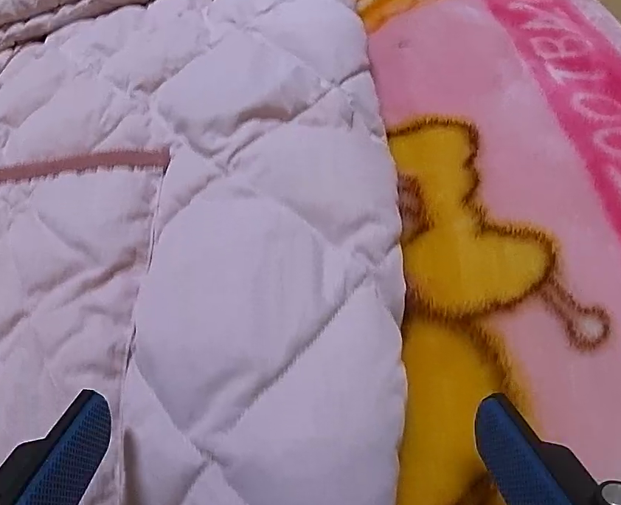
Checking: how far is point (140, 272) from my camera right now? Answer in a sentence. Point (140, 272) appears at a camera distance of 5.7 in.
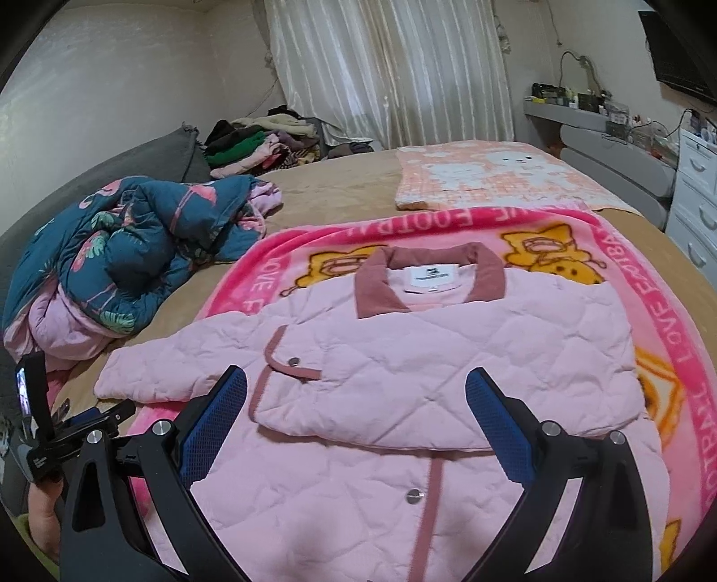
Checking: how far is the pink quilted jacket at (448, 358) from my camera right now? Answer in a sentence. The pink quilted jacket at (448, 358) appears at a camera distance of 9.8 in.
